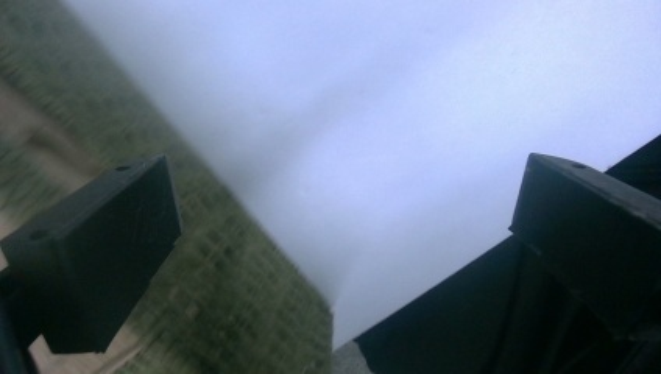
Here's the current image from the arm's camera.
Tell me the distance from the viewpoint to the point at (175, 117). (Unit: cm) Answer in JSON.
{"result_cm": 21.3}
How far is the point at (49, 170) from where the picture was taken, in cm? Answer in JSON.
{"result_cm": 13.0}
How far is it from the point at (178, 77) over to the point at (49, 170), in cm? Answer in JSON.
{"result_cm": 9.8}
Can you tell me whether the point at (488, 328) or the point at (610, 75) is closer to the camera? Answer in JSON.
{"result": "point at (610, 75)"}
